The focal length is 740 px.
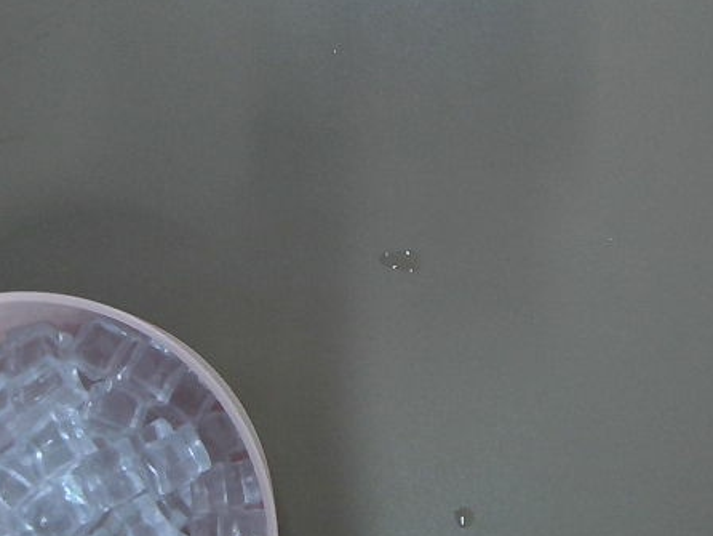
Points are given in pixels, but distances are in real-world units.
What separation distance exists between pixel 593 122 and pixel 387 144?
0.357 ft

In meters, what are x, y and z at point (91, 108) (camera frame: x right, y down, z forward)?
(-0.140, -0.085, 0.396)

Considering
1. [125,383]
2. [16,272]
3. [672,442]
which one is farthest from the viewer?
[16,272]

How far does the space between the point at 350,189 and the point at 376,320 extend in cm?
7.0

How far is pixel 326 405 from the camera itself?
1.268ft

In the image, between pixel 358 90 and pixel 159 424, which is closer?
pixel 159 424

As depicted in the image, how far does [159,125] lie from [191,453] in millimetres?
170

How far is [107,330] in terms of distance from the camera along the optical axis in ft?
1.08

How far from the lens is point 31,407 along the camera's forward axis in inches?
13.27

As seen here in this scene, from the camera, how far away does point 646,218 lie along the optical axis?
14.77 inches

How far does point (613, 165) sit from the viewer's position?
37.6cm

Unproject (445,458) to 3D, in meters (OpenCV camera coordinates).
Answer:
(0.045, 0.097, 0.382)

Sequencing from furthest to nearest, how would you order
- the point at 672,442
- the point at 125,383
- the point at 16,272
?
the point at 16,272, the point at 672,442, the point at 125,383

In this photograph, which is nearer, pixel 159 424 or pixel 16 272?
pixel 159 424

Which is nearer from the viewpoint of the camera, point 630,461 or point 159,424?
point 159,424

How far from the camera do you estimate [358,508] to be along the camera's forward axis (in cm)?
38.5

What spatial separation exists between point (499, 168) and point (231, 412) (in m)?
0.18

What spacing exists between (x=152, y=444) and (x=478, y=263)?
0.18 m

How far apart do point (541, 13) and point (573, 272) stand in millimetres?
138

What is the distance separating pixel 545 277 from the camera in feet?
1.24

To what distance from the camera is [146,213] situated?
1.291ft

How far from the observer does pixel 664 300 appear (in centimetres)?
37.5

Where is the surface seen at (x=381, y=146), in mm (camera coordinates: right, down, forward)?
(13, -64, 385)
